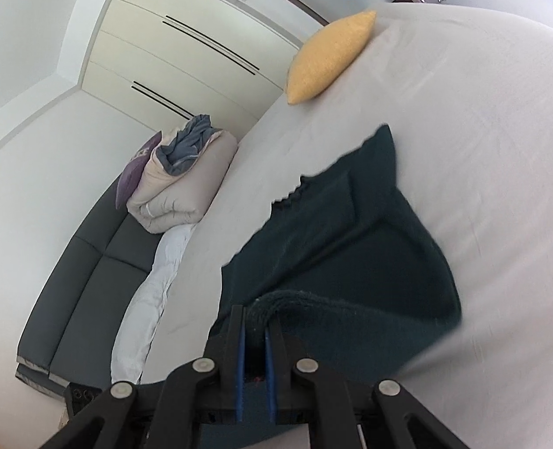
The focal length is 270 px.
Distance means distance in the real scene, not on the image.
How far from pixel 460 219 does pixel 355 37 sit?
2.431 feet

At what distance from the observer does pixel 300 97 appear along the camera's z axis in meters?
0.77

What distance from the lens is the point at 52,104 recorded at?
1852mm

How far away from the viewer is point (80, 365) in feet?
3.23

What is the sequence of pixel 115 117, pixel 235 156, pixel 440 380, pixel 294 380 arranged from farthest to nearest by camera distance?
pixel 115 117 → pixel 235 156 → pixel 440 380 → pixel 294 380

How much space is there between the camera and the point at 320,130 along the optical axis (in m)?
0.62

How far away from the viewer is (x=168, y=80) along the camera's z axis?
7.013 feet

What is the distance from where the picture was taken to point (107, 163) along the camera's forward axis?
1.98 m

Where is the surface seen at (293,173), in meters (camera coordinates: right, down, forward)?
(0.040, -0.118, 0.618)

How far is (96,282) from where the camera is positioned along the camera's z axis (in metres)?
1.30

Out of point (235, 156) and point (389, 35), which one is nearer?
point (389, 35)

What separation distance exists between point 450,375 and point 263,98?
2.48 m

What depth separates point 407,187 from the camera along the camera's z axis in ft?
0.92

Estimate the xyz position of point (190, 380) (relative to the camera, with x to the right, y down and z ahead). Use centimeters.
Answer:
(-2.3, 4.4, 6.4)

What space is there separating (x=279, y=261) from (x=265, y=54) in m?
2.19

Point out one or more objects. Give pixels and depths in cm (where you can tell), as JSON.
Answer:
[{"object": "grey sofa", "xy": [98, 264], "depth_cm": 136.6}, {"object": "sheet", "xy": [493, 137]}]

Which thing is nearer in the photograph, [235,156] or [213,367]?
[213,367]

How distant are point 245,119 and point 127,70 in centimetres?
130.3
